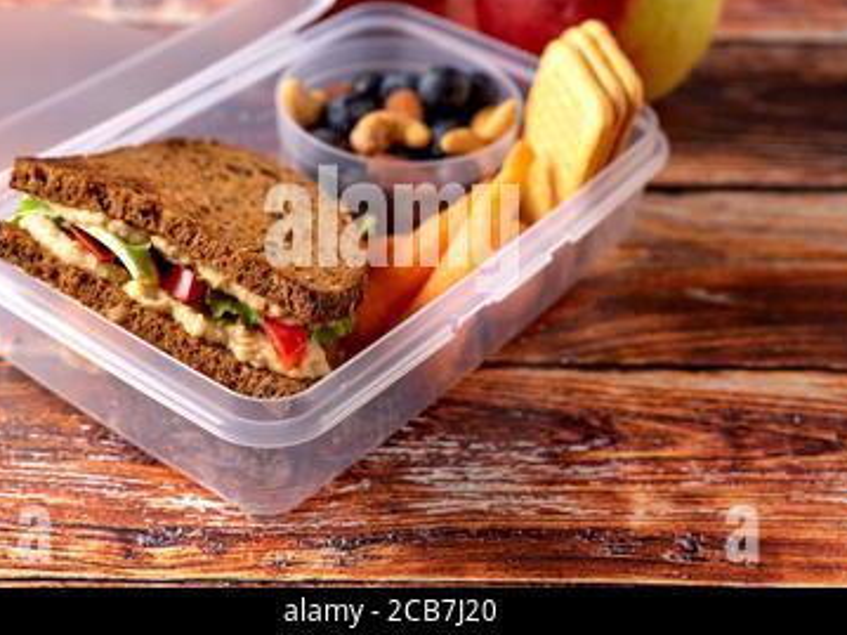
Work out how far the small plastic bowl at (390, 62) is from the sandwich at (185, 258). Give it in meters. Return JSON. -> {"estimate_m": 0.200}
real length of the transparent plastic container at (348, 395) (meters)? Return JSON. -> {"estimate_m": 0.199}
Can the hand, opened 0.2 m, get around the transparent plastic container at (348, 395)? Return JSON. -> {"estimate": true}
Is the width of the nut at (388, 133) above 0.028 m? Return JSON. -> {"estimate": false}
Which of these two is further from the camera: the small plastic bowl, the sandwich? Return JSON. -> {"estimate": "small plastic bowl"}
